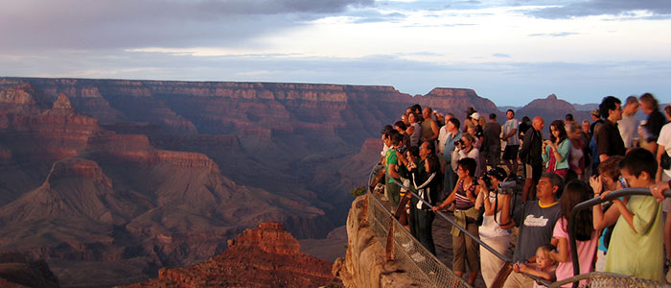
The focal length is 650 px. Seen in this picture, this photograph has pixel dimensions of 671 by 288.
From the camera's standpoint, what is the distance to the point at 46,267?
48.2 meters

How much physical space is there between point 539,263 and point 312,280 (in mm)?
31325

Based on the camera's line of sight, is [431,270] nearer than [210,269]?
Yes

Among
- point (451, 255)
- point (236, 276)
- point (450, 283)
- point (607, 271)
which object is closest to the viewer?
point (607, 271)

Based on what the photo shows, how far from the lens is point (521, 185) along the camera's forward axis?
567 inches

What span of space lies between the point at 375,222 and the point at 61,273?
5536 cm

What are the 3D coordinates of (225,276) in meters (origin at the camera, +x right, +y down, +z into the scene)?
(-6.25, 7.56, 36.75)

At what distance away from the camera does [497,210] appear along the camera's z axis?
758 cm

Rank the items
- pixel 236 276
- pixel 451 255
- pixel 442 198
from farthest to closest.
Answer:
pixel 236 276 → pixel 442 198 → pixel 451 255

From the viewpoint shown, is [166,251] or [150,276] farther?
[166,251]

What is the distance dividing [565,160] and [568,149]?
0.20 m

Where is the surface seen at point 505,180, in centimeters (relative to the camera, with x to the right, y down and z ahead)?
(209, 44, 791)

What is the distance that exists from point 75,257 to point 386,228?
7052 centimetres

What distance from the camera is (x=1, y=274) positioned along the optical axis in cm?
3872

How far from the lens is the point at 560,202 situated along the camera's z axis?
6090 mm

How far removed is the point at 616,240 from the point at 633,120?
5464 mm

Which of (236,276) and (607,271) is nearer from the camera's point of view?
(607,271)

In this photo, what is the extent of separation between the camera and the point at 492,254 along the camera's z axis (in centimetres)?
740

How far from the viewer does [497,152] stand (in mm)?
15852

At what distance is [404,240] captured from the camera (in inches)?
368

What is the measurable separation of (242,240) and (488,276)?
122 ft

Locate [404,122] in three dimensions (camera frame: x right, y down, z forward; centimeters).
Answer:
(152, -48, 1429)

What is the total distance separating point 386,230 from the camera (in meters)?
10.4
